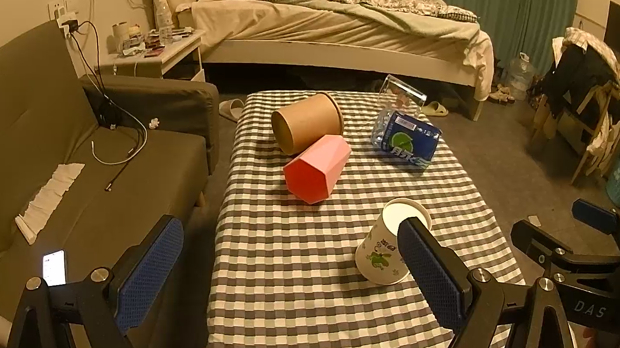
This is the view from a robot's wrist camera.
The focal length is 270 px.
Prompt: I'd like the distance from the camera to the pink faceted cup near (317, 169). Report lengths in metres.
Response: Approx. 0.320 metres.

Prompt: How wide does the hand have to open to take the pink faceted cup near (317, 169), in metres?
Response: Approx. 0.058 metres.

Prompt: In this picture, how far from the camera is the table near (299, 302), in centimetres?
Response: Approx. 24.2 centimetres.

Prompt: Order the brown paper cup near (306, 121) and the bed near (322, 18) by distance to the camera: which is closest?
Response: The brown paper cup.

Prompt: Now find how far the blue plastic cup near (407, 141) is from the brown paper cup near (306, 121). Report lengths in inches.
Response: Approx. 6.4 inches.

